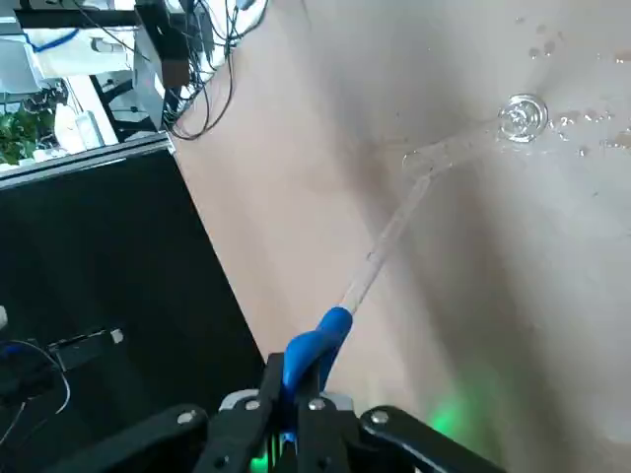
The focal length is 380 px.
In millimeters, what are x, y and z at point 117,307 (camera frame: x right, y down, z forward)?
(-623, 219, 1188)

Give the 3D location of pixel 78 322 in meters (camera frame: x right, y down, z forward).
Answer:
(-0.708, 0.251, 1.124)

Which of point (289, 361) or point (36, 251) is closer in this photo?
point (289, 361)

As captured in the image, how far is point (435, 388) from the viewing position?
2.586 ft

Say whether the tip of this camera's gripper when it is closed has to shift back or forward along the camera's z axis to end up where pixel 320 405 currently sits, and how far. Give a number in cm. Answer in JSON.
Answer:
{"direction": "back", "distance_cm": 4.8}

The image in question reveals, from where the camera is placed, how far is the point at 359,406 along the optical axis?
1.040 metres

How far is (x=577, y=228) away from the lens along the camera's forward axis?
48.1 cm

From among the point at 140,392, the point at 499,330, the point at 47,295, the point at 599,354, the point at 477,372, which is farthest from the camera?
the point at 140,392

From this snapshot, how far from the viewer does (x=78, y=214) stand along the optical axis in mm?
1167

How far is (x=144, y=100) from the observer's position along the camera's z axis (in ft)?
4.097

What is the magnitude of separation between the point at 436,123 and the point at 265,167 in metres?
0.484

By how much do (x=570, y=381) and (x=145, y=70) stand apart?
4.226 feet

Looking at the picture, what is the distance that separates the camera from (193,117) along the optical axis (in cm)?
113.0

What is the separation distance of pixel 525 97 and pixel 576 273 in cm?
24.0

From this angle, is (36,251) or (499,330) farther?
(36,251)

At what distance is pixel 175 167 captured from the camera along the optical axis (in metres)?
1.351

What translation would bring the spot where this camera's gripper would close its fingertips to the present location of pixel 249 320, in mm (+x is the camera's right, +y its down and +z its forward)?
(-234, 246, 1230)

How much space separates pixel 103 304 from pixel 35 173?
43.6 cm

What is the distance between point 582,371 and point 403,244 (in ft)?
1.074

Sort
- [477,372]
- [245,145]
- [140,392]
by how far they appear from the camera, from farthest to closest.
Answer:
[140,392] > [245,145] > [477,372]

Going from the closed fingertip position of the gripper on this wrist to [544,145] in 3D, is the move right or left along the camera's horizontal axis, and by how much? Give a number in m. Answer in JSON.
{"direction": "right", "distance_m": 0.294}

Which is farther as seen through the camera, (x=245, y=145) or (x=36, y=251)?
(x=36, y=251)

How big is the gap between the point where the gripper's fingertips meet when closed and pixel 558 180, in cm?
46.7

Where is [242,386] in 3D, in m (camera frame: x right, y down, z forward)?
(-0.272, 0.541, 1.385)

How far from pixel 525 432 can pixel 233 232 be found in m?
0.916

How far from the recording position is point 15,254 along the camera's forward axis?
1.071 m

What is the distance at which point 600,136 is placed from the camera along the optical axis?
42.9cm
